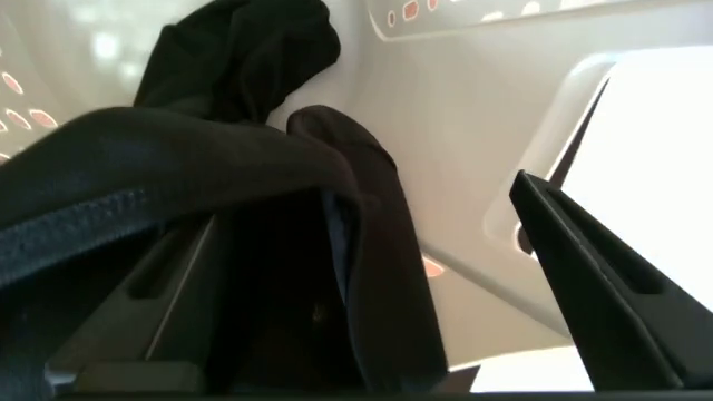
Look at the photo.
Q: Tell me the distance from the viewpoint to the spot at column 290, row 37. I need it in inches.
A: 15.1 in
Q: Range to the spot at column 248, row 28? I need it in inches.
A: 14.4 in
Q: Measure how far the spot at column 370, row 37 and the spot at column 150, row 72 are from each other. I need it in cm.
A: 22.9 cm
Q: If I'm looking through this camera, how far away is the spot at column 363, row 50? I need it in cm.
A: 40.2 cm
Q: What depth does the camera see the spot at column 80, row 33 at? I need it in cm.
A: 34.2 cm
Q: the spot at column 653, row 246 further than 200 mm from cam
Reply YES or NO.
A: YES
